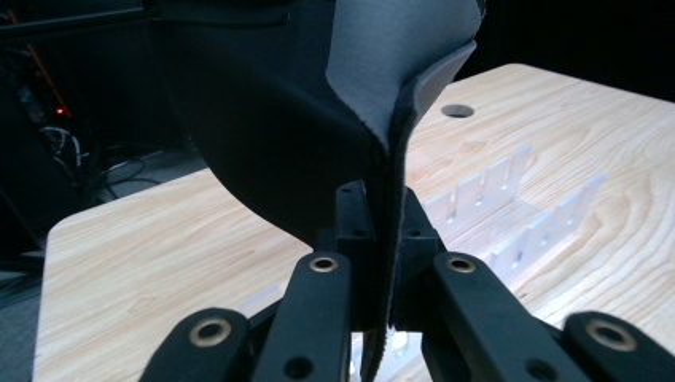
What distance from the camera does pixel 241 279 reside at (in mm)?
308

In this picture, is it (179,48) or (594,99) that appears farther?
(594,99)

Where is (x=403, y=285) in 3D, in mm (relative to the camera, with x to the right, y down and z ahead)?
(16, 22, 81)

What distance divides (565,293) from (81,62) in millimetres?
1672

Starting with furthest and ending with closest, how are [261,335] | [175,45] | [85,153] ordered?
[85,153], [175,45], [261,335]

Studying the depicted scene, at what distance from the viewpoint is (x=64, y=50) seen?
130.0 cm

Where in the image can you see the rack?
(508, 207)

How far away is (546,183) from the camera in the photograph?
0.38 metres

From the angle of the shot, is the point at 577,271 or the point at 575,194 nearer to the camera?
the point at 575,194

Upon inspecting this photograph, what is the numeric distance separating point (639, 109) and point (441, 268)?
61.3cm

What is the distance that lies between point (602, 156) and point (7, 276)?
5.629 ft

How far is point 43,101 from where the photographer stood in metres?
1.43

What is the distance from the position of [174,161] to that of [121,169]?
256 millimetres

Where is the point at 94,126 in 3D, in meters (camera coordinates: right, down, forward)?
(-1.073, -0.286, 1.513)

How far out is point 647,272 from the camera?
0.28 metres

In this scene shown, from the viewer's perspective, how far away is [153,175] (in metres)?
1.64

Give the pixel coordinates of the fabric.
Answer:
(317, 96)

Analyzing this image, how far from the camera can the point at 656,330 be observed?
0.24 metres

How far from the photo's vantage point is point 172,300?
0.29 m
